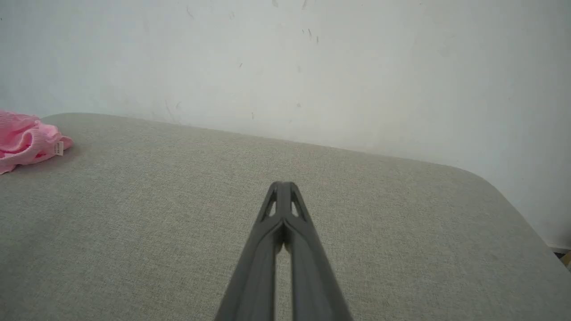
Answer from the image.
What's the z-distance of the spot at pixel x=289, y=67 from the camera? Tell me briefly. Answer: About 52.0 centimeters.
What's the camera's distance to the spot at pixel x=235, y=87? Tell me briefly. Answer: Roughly 57.5 centimeters.
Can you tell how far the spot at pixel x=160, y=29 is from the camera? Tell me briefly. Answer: Roughly 52.8 centimeters.
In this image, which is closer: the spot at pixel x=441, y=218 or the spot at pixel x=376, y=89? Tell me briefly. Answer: The closer one is the spot at pixel x=441, y=218.
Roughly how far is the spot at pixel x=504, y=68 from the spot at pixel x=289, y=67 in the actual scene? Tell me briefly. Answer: They're about 45.1 centimeters apart.
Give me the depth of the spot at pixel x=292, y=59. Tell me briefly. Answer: Estimated at 50.7 centimeters.
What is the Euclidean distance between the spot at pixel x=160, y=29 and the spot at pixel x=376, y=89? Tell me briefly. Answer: It's about 54.2 centimeters.
